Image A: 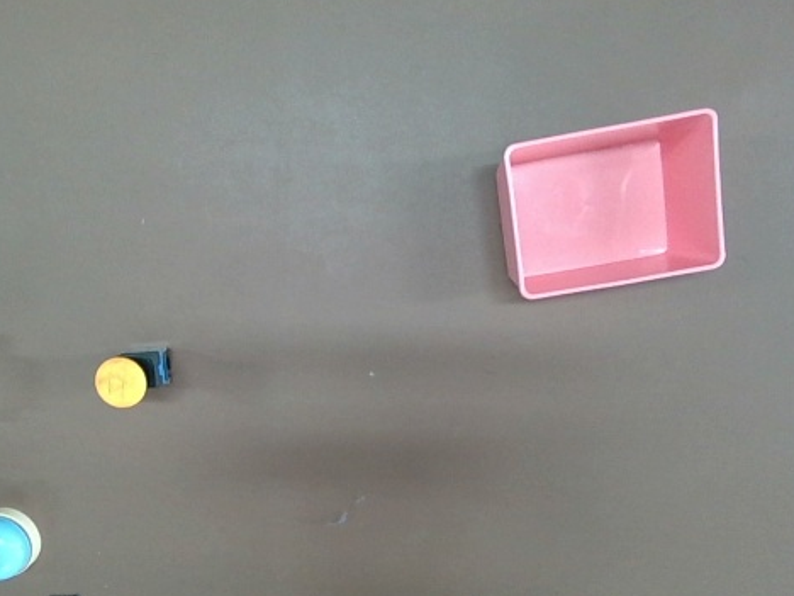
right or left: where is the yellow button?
Left.
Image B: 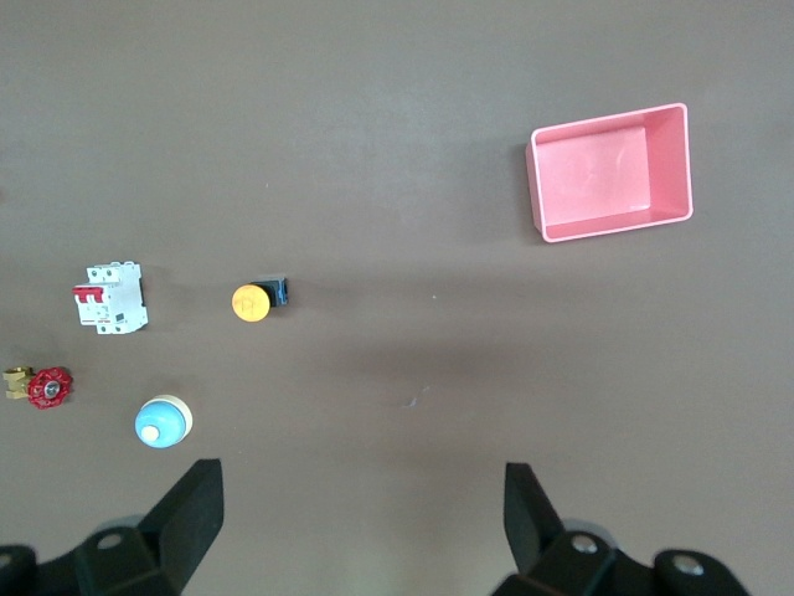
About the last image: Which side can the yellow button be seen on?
Left.
